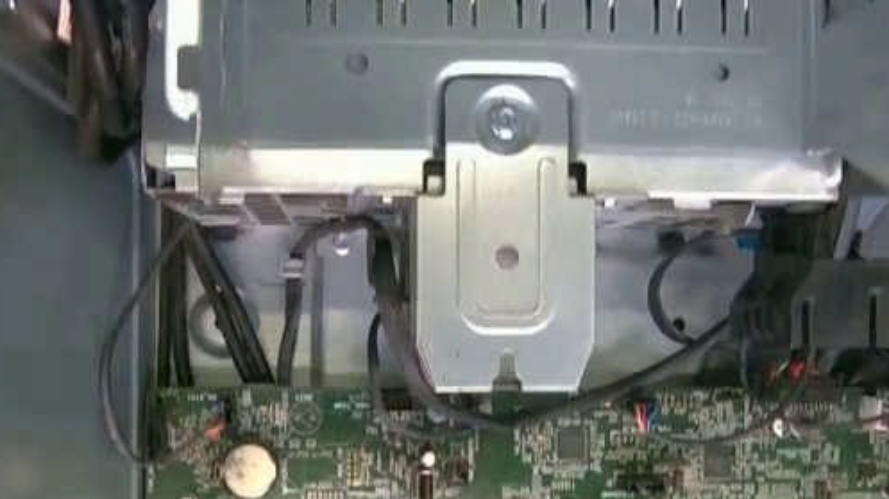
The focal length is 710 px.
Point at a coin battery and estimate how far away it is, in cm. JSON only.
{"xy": [245, 467], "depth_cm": 26.3}
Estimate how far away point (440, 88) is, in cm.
19.2
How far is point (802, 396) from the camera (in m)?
0.27
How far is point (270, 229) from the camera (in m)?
0.29
